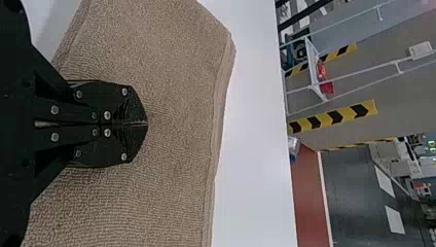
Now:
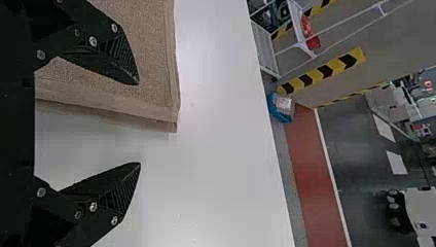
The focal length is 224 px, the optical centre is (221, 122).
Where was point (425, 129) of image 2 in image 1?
[425, 188]
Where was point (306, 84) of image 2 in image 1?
[314, 127]
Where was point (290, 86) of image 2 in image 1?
[298, 126]
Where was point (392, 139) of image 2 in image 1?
[392, 194]
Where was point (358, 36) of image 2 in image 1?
[372, 88]
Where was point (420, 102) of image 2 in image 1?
[422, 160]
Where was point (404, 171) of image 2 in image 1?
[402, 230]
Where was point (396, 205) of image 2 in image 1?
out of view
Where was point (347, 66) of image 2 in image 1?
[357, 115]
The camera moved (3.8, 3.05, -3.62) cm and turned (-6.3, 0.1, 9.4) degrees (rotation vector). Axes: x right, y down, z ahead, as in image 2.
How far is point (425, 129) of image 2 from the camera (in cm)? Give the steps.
In image 1: (425, 188)
Lens distortion: small
With the camera's turn undone = (425, 188) rotated by (6.3, -0.1, -9.4) degrees = (427, 129)
Disparity in x = 427 - 425 = 2 px, too small to triangulate
Estimated depth ≈ 1078.0 cm
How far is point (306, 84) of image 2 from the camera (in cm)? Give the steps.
In image 1: (314, 127)
Lens distortion: small
With the camera's turn undone = (314, 127) rotated by (6.3, -0.1, -9.4) degrees = (312, 87)
Disparity in x = 312 - 306 = 6 px, too small to triangulate
Estimated depth ≈ 211.4 cm
